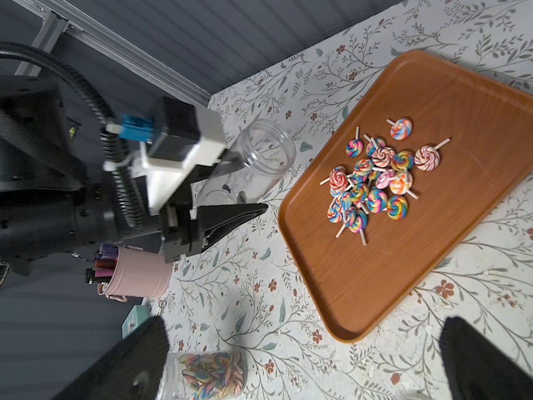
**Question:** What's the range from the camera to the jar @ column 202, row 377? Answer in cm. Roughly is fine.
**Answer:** approx. 36 cm

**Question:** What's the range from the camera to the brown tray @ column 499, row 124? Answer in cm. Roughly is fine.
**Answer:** approx. 28 cm

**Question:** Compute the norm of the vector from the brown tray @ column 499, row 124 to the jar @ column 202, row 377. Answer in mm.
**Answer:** approx. 442 mm

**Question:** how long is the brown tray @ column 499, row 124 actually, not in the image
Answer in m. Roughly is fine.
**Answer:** approx. 0.31 m

